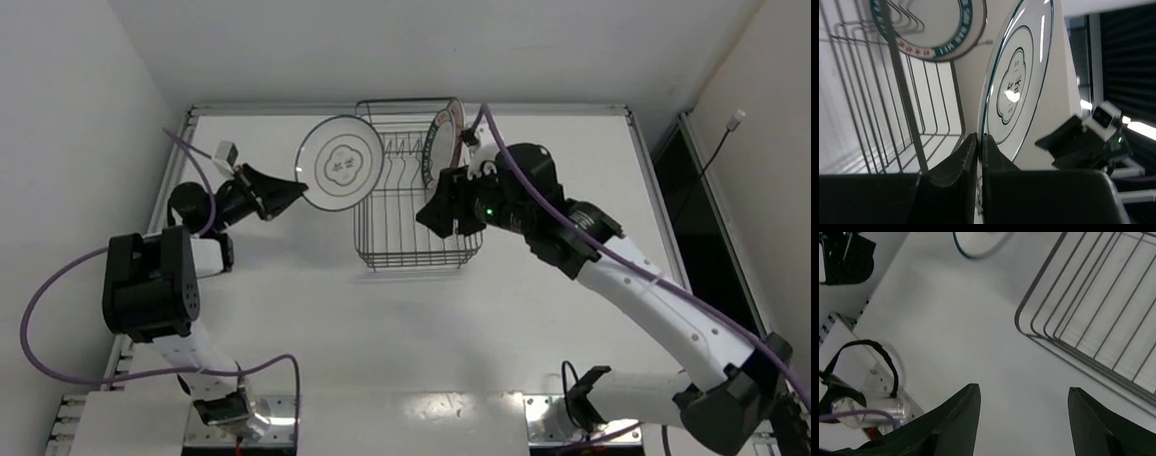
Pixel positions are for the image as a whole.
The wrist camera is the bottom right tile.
**What is the fingertip distance to the rack at [1136, 322]?**
29.7 cm

